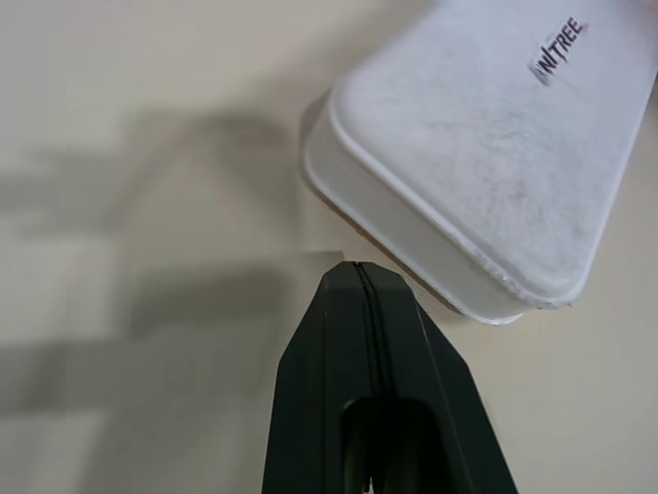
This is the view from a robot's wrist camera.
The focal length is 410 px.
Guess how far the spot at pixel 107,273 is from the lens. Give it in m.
0.096 metres
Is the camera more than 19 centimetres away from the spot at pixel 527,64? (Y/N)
N
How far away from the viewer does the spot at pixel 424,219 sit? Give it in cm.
9.3 centimetres
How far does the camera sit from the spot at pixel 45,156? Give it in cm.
10.1 centimetres
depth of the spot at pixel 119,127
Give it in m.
0.107 metres
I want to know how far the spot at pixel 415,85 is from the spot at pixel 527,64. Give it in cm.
4.2 centimetres
